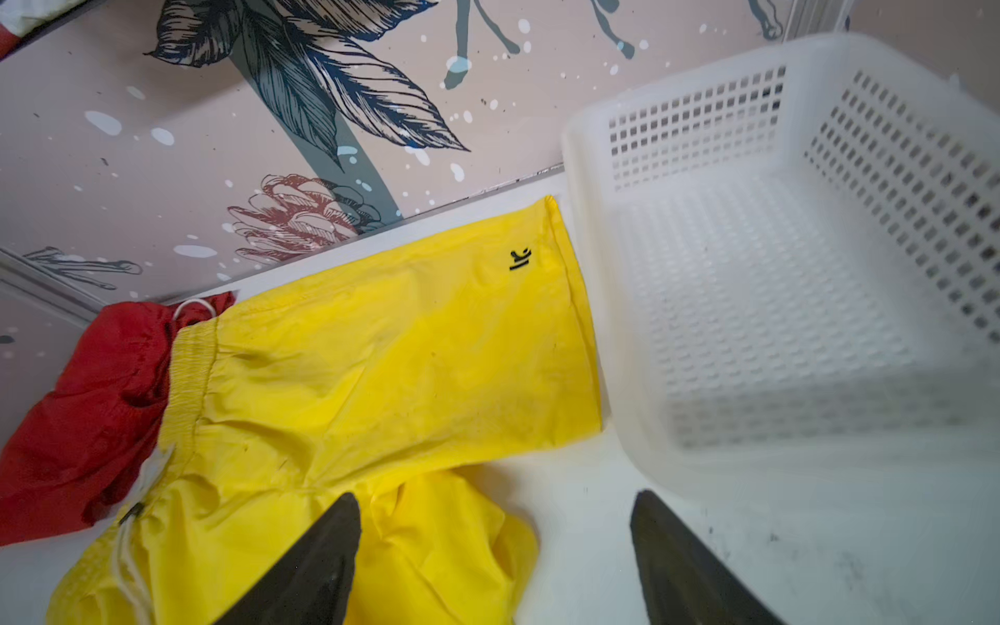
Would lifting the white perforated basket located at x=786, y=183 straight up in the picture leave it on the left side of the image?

no

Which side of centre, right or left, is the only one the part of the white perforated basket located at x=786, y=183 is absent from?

left

